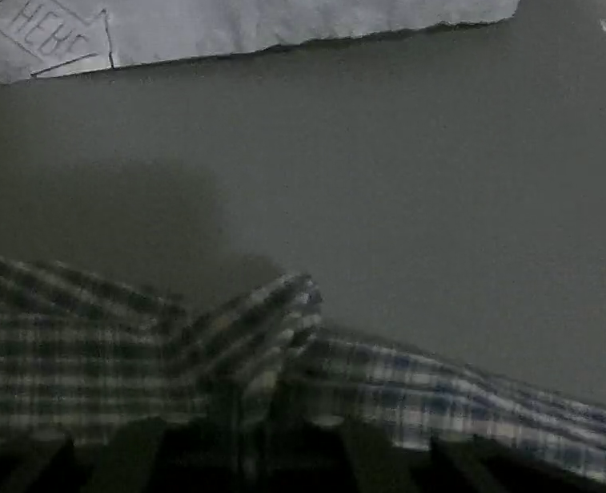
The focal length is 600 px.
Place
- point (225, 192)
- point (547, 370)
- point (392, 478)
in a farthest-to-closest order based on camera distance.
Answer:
1. point (225, 192)
2. point (547, 370)
3. point (392, 478)

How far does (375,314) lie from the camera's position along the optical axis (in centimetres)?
25.0

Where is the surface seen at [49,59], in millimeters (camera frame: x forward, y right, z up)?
(305, -143, 107)

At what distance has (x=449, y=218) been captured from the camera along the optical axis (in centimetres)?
29.5

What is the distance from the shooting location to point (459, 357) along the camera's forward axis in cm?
23.4

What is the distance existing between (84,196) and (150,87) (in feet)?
0.274

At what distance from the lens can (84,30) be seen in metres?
0.300

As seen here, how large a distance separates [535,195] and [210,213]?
0.575 ft

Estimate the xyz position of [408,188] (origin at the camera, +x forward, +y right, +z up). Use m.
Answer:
(0.309, 0.056, 0.030)

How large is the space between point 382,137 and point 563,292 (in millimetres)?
135

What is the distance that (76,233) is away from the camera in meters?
0.273

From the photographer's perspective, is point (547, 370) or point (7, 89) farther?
point (7, 89)

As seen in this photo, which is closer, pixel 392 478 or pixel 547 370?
pixel 392 478

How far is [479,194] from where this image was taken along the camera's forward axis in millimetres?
309

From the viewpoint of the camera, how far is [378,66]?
36.7cm

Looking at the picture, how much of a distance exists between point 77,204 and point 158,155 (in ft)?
0.168

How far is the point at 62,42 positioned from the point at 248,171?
130 millimetres

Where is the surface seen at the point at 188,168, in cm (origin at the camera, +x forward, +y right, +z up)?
(30.7, -6.0, 4.1)

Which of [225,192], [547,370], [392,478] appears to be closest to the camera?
[392,478]

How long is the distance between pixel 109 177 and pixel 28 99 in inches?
3.24

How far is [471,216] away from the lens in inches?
11.66

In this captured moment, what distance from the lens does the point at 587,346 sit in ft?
0.783
